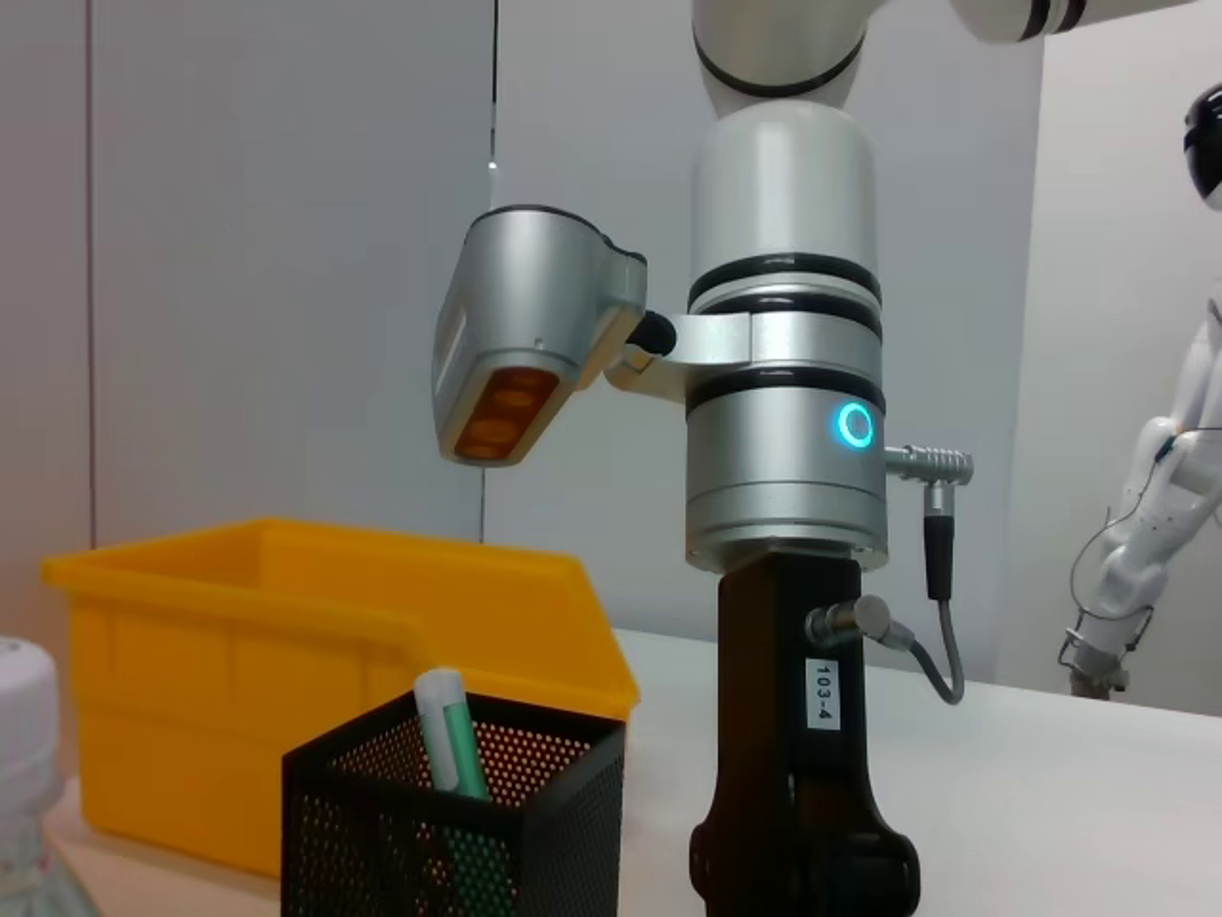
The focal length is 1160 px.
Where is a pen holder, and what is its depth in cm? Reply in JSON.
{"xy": [461, 805], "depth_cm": 28.9}
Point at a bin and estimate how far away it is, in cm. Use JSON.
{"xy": [289, 652], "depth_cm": 44.3}
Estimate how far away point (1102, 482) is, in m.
2.486
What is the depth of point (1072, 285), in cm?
246.2
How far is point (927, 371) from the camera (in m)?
0.833
